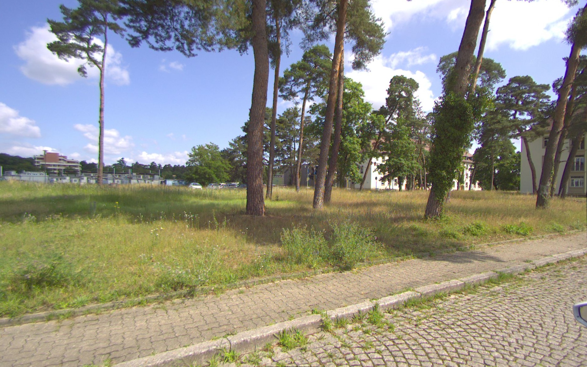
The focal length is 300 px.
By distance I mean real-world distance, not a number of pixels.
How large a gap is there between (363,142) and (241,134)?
19641mm

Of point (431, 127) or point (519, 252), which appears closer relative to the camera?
point (519, 252)

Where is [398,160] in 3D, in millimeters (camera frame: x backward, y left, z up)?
(-50814, -17344, 4143)

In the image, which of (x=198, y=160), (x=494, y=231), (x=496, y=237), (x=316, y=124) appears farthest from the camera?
(x=198, y=160)

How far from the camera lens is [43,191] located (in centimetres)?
1962

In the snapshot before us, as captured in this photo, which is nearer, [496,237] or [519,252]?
[519,252]

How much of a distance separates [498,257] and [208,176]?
6688 cm

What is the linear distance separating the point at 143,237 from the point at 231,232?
2009 mm

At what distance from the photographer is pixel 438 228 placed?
8.53m

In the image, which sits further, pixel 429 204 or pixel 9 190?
pixel 9 190

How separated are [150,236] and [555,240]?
10.9 meters

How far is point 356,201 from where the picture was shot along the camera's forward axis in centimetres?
1880

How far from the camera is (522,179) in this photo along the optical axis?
58.5 meters

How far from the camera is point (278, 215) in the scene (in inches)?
445

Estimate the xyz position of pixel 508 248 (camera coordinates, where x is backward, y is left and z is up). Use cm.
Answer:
(-740, -524, -149)

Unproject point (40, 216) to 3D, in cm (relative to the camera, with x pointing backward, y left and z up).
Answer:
(-926, 786, -90)

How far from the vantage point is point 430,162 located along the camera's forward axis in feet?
32.9

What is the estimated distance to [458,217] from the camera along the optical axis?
10926mm

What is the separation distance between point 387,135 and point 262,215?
43826 mm

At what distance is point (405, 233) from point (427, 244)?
103 centimetres

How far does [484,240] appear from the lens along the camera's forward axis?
801 centimetres

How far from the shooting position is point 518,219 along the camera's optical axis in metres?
10.7

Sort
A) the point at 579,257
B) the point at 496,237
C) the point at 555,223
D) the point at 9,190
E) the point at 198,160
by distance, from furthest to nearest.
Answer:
the point at 198,160
the point at 9,190
the point at 555,223
the point at 496,237
the point at 579,257
